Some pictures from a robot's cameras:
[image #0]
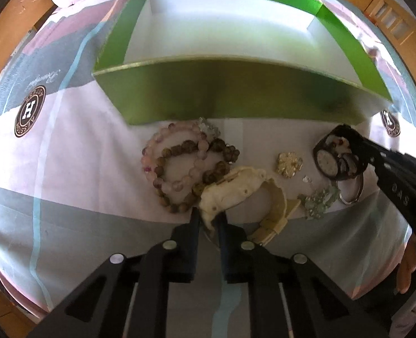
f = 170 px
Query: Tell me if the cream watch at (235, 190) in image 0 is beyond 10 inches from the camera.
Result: no
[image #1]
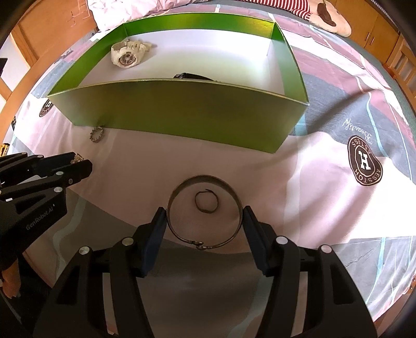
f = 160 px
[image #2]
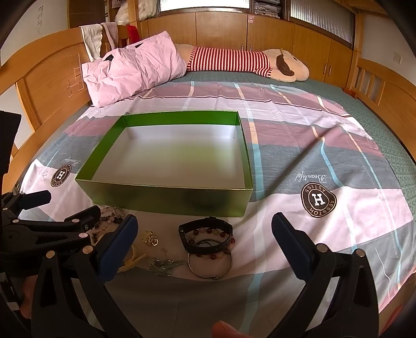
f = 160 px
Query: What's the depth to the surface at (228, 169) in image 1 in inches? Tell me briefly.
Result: About 5.7 inches.
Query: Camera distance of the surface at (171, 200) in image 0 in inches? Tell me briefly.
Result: 5.2 inches or so.
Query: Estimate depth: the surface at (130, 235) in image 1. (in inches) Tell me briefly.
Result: Roughly 5.0 inches from the viewpoint.
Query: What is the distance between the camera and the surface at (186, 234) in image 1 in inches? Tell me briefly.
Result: Maybe 5.0 inches.
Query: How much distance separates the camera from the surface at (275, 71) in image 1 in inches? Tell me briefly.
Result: About 6.6 inches.
